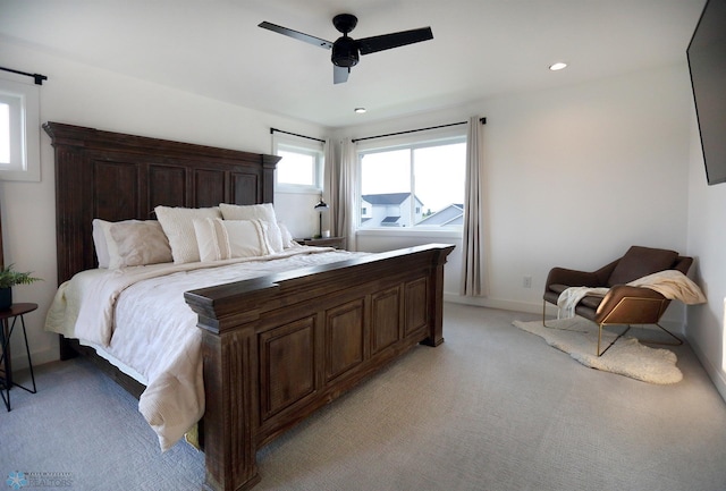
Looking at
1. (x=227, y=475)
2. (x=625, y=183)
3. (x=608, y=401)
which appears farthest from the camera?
(x=625, y=183)

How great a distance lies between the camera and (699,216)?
288cm

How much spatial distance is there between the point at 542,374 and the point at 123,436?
2657 mm

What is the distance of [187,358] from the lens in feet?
4.53

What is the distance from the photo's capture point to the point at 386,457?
1.63 meters

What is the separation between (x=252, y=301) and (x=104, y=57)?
2803 millimetres

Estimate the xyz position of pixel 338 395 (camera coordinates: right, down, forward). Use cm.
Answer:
(-14, 88, 201)

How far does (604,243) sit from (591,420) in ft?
7.51

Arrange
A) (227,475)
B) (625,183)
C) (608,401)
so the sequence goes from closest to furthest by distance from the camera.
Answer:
1. (227,475)
2. (608,401)
3. (625,183)

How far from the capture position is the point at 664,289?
2.64m

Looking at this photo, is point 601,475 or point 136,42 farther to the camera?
point 136,42

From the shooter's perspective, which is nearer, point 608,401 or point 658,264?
point 608,401

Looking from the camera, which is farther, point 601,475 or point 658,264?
point 658,264

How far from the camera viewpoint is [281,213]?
15.5 feet

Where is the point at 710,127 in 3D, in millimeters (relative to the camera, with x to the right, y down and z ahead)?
(1769, -600, 1746)

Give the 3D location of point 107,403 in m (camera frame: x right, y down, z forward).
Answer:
(-1.58, 0.98, 2.12)

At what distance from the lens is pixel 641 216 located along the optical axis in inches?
134

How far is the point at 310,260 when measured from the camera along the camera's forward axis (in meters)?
2.96

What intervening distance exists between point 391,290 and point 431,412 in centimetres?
83

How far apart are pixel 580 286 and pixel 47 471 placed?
409 cm

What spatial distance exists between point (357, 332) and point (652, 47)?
3284mm

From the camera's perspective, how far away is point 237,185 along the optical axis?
401cm

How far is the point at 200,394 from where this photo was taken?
1387mm
